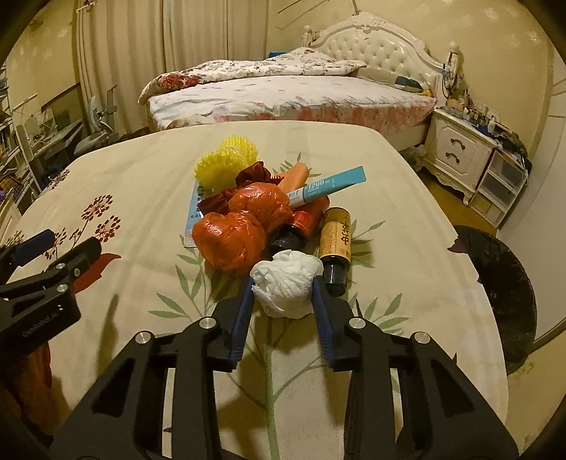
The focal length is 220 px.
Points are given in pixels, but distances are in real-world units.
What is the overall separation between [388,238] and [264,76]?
133.9 cm

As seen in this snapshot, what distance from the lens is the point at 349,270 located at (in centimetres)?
15.6

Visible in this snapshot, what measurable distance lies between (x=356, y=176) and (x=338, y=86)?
1018 mm

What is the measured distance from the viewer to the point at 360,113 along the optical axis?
74.8 cm

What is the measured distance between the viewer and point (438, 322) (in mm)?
119

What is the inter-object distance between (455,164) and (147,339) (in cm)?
176.0

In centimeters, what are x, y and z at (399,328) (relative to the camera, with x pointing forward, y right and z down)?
(12.0, 7.8, 6.7)

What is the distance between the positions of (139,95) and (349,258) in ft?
9.309

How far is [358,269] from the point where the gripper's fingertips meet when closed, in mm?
61

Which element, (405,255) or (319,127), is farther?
(319,127)

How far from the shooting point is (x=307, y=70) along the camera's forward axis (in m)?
1.217

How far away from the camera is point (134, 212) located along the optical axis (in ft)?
0.662

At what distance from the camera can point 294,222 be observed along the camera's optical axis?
15.9cm

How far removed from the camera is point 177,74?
85.9 cm

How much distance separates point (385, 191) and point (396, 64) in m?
2.042

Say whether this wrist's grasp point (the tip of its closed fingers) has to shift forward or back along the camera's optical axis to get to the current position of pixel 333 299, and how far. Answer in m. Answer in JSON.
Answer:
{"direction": "back", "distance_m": 0.035}

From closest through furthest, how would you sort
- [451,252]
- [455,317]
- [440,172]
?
[455,317] < [451,252] < [440,172]

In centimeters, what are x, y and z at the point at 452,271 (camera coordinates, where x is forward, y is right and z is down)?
(14.8, 15.0, 3.8)

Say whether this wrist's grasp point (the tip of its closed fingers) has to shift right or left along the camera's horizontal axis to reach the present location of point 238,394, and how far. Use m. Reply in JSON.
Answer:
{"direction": "left", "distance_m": 0.027}

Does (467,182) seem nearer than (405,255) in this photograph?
No

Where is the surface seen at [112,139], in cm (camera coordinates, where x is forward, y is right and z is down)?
(150.8, -168.1, -87.3)

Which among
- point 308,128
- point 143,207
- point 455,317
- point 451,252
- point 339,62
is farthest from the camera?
point 339,62

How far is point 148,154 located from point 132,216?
16.7cm

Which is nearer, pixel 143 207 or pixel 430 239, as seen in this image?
pixel 430 239

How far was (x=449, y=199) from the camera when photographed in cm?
123.8

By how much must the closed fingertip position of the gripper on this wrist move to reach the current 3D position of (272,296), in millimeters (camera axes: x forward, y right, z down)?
(-19, -7, -1)

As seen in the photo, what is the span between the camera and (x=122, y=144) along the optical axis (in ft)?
1.180
